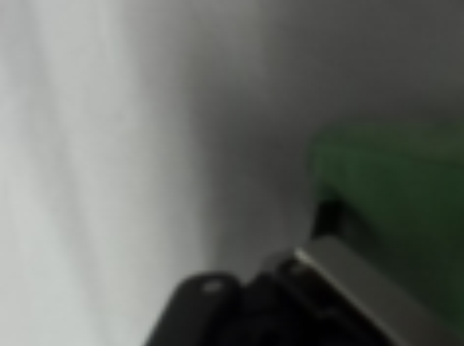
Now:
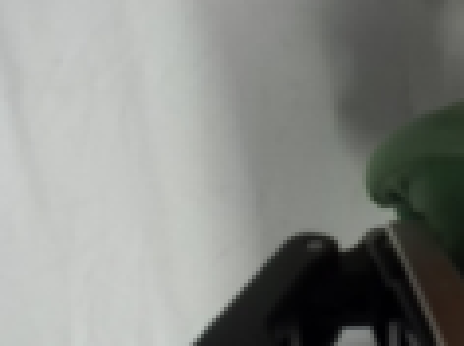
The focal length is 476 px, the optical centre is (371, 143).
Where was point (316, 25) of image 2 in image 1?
[308, 54]
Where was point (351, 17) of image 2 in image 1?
[364, 41]
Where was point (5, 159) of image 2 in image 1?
out of view
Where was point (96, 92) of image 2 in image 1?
out of view
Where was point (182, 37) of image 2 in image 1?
[92, 75]
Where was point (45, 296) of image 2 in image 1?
out of view
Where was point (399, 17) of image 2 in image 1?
[439, 40]
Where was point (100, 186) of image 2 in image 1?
out of view
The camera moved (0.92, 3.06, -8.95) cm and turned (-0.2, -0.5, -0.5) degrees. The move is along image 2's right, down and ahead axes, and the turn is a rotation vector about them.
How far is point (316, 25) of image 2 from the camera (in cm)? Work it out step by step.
Match in image 1: (308, 54)
Lens distortion: small
Corrected for the turn = (308, 54) rotated by (0.2, 0.5, 0.5) degrees = (313, 52)
Disparity in y = 52 - 25 = 27 px
Pixels from centre = 52 - 143 = -91 px
Depth = (focal length * move down - pixels from centre * move ahead) / disparity = (476 * 3.06 - (-91) * (-8.95)) / 27 = (1456.56 - 814.45) / 27 = 642.11 / 27 = 23.8 cm
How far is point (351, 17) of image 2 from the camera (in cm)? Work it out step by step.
Match in image 1: (364, 41)
Lens distortion: small
Corrected for the turn = (364, 41) rotated by (0.2, 0.5, 0.5) degrees = (369, 39)
Disparity in y = 39 - 17 = 22 px
Pixels from centre = 39 - 143 = -104 px
Depth = (focal length * move down - pixels from centre * move ahead) / disparity = (476 * 3.06 - (-104) * (-8.95)) / 22 = (1456.56 - 930.8) / 22 = 525.76 / 22 = 23.9 cm
